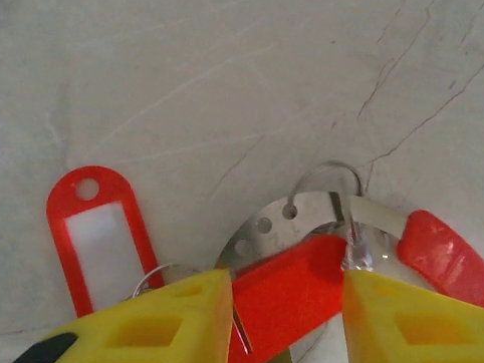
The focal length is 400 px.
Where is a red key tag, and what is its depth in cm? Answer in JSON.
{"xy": [104, 251], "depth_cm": 10.7}
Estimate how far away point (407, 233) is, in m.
0.117
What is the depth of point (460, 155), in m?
0.135
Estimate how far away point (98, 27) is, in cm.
11.8
